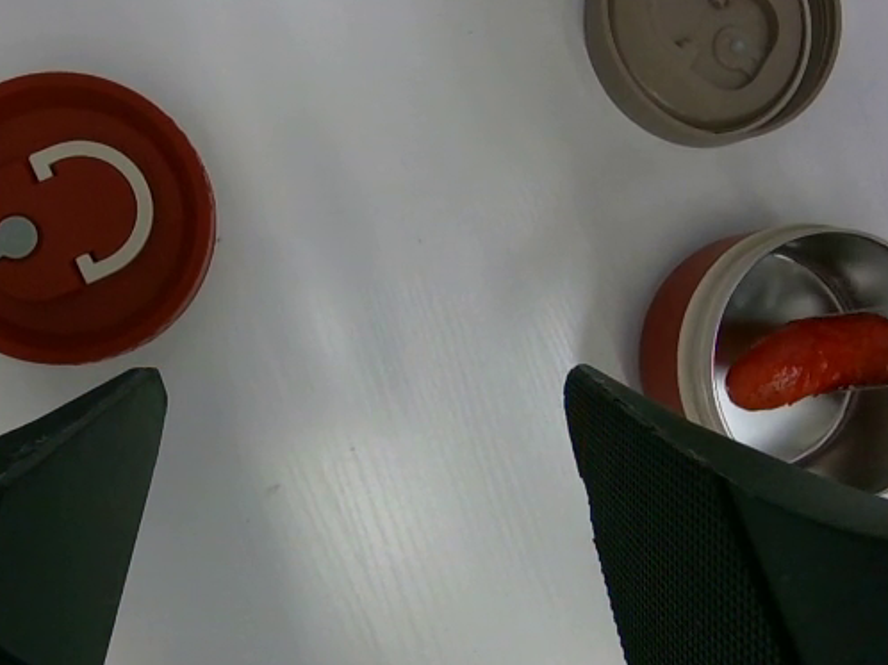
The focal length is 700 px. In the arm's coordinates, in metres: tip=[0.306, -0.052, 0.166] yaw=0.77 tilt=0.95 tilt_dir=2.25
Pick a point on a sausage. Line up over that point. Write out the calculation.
Sausage: at (837, 352)
Going straight down, the gripper lands at: (318, 367)
Gap right in the image ≈ 0.200 m
Gap up in the image ≈ 0.005 m
Image right, in the arm's axes = (cos(yaw), sin(yaw)) = (cos(0.77), sin(0.77)) = (0.718, 0.696)
Image up, in the arm's axes = (-sin(yaw), cos(yaw)) = (-0.696, 0.718)
Move = gap right × image right + gap up × image up = 0.200 × (0.718, 0.696) + 0.005 × (-0.696, 0.718) = (0.140, 0.143) m
New position = tip + move = (0.306, -0.052) + (0.140, 0.143) = (0.446, 0.091) m
Distance to move = √(0.140² + 0.143²) = 0.200 m
Lined up before moving (within 0.02 m)? 0.200 ≥ 0.02, so no
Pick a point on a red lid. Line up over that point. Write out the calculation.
Red lid: at (65, 221)
Going straight down, the gripper lands at: (318, 367)
Gap right in the image ≈ -0.099 m
Gap up in the image ≈ 0.057 m
Image right, in the arm's axes = (cos(yaw), sin(yaw)) = (cos(0.77), sin(0.77)) = (0.718, 0.696)
Image up, in the arm's axes = (-sin(yaw), cos(yaw)) = (-0.696, 0.718)
Move = gap right × image right + gap up × image up = -0.099 × (0.718, 0.696) + 0.057 × (-0.696, 0.718) = (-0.111, -0.028) m
New position = tip + move = (0.306, -0.052) + (-0.111, -0.028) = (0.195, -0.080) m
Distance to move = √((-0.111)² + (-0.028)²) = 0.114 m
Lined up before moving (within 0.02 m)? 0.114 ≥ 0.02, so no
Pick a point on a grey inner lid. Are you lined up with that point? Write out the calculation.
Grey inner lid: at (707, 0)
Going straight down, the gripper lands at: (318, 367)
Gap right in the image ≈ 0.181 m
Gap up in the image ≈ 0.168 m
Image right, in the arm's axes = (cos(yaw), sin(yaw)) = (cos(0.77), sin(0.77)) = (0.718, 0.696)
Image up, in the arm's axes = (-sin(yaw), cos(yaw)) = (-0.696, 0.718)
Move = gap right × image right + gap up × image up = 0.181 × (0.718, 0.696) + 0.168 × (-0.696, 0.718) = (0.013, 0.247) m
New position = tip + move = (0.306, -0.052) + (0.013, 0.247) = (0.319, 0.195) m
Distance to move = √(0.013² + 0.247²) = 0.247 m
Lined up (within 0.02 m)? 0.247 ≥ 0.02, so no
